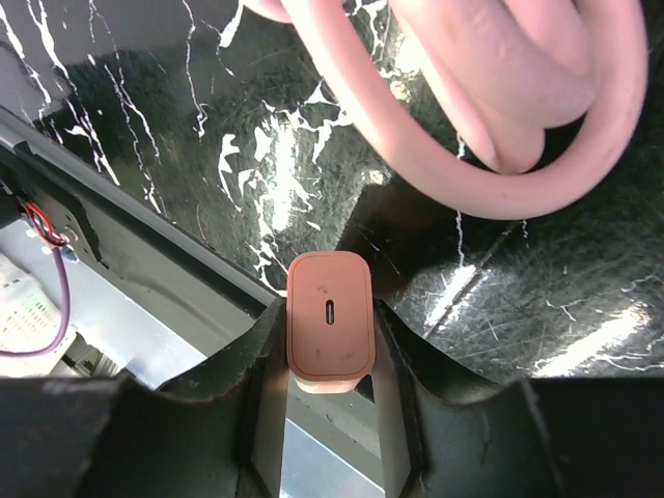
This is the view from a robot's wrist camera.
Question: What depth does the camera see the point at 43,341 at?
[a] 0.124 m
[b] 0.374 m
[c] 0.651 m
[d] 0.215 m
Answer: c

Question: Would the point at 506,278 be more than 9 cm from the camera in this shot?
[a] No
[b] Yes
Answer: b

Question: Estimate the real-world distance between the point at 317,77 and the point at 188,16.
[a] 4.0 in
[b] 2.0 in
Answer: b

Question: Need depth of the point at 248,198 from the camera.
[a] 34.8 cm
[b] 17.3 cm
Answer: b

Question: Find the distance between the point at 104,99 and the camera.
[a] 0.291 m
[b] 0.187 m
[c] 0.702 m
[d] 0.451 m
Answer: b

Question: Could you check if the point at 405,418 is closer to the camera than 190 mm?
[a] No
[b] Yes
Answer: b

